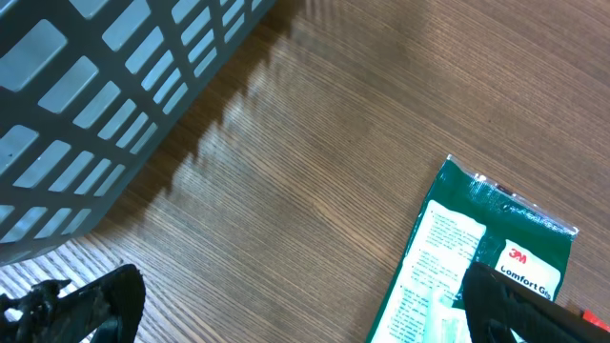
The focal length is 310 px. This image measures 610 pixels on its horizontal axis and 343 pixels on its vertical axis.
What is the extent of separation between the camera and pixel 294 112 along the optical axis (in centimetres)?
28.8

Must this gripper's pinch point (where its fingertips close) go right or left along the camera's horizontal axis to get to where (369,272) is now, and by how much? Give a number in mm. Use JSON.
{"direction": "right", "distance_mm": 54}

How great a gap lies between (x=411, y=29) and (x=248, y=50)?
0.553ft

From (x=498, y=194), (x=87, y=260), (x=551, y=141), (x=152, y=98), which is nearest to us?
(x=152, y=98)

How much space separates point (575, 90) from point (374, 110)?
0.705 feet

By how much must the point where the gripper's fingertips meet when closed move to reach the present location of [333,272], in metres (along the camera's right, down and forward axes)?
(0.023, 0.051, 0.164)

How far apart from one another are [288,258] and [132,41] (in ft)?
0.618

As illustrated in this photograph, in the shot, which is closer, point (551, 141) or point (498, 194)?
point (498, 194)

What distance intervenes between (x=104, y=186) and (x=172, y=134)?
8.2cm

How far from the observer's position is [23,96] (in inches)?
4.59

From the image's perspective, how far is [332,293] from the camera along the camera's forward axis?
0.840ft

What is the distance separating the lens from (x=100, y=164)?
0.617ft

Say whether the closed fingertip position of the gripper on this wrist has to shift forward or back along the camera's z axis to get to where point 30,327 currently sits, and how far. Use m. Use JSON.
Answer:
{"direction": "back", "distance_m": 0.036}

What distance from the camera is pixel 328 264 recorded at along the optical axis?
0.856ft

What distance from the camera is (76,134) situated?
0.505 ft

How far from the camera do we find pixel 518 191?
287mm

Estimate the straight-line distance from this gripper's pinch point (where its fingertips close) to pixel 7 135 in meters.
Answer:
0.128

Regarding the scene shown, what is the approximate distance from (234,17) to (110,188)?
6.09 inches

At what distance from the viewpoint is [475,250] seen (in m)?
0.259

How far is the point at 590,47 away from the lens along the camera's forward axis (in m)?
0.328

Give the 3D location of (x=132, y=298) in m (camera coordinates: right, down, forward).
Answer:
(-0.048, 0.035, 0.084)

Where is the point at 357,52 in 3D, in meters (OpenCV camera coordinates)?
(0.051, -0.119, 0.307)

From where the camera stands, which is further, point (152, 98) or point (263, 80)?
point (263, 80)

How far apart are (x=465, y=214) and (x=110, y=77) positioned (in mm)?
275

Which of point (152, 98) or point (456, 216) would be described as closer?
point (152, 98)

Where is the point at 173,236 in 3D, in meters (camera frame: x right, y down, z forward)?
(-0.111, 0.054, 0.257)

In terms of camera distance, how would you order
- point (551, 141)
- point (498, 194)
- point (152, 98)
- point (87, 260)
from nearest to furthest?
point (152, 98) < point (87, 260) < point (498, 194) < point (551, 141)
